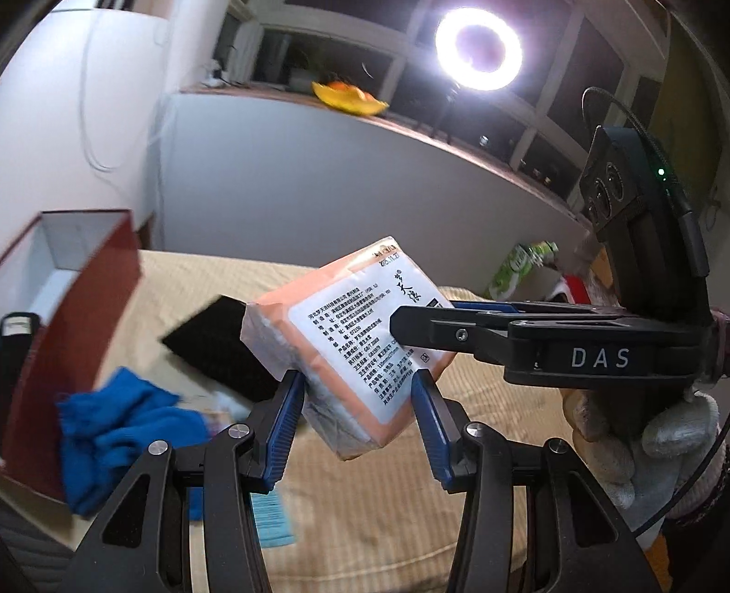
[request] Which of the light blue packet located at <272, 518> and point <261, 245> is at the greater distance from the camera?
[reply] point <261, 245>
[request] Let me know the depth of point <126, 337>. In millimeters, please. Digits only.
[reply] 228
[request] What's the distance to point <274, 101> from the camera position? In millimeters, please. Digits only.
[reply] 505
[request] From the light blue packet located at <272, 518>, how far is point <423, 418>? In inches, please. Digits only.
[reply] 6.8
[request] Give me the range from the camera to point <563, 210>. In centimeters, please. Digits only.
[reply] 86.7
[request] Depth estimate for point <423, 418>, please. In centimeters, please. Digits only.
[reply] 9.6
